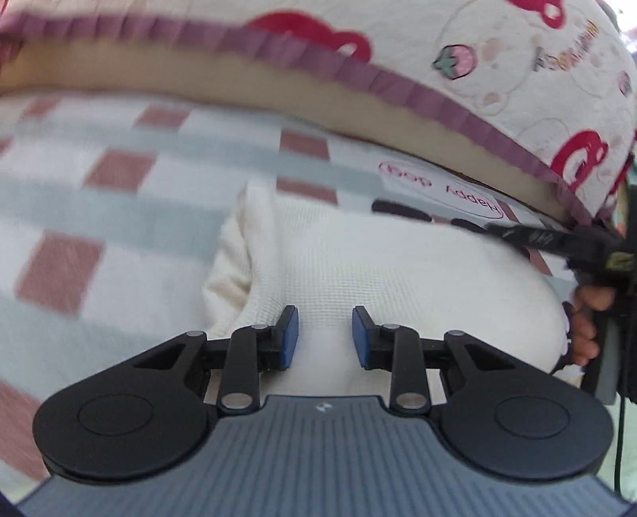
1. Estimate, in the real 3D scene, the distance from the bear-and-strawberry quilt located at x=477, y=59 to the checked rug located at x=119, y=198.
0.538 m
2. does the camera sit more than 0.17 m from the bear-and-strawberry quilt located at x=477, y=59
Yes
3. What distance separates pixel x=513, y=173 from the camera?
0.536 m
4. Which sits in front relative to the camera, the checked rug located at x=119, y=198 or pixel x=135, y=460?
Pixel x=135, y=460
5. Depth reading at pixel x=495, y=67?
0.372 m
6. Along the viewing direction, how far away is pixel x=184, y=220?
0.238 m
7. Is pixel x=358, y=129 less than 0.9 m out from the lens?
Yes
